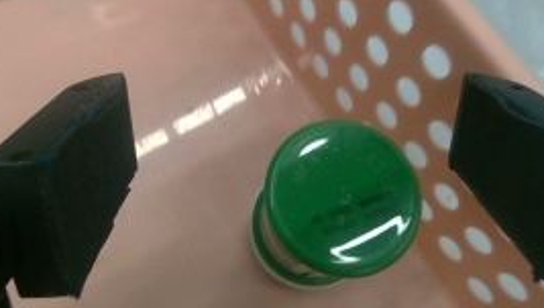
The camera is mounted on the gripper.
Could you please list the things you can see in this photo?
I can see a container with a green lid, a basket with round holes in its side, and two dark gripper fingers.
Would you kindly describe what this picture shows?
A gripper's two dark fingers are held over a pinkish-orange plastic basket with a green-lidded container inside it.
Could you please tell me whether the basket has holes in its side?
Yes, it does.
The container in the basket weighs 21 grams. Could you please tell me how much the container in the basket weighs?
21 grams.
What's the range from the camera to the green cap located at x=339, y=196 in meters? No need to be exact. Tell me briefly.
The green cap located at x=339, y=196 sits about 0.11m away.
